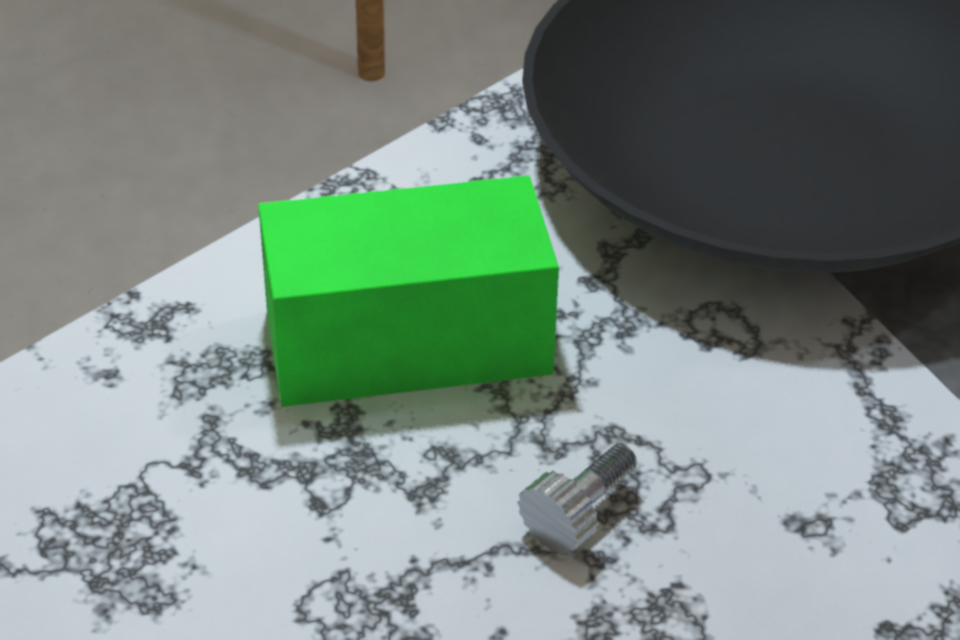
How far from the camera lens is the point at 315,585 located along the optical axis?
1.555ft

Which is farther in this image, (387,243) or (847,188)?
(847,188)

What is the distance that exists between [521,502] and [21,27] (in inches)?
67.26

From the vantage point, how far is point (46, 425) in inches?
20.12

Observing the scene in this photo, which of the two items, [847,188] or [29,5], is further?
[29,5]

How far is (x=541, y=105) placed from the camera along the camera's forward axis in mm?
568

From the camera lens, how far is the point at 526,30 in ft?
6.853

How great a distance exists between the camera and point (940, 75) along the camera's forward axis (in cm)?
60.6

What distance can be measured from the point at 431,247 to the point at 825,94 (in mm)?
169

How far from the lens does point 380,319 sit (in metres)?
0.502

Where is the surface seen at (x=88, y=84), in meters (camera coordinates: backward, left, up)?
(-2.008, 0.397, 0.239)

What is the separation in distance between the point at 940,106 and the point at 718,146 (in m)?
0.070

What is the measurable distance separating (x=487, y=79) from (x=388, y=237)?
1.533m

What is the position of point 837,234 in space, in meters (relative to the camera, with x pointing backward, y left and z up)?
(-0.564, -0.102, 0.024)

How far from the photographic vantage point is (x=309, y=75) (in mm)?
2025

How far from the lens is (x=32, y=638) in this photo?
1.513ft

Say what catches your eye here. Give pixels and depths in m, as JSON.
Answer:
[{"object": "bolt", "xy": [571, 501], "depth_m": 0.471}]

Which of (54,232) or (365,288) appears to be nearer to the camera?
(365,288)
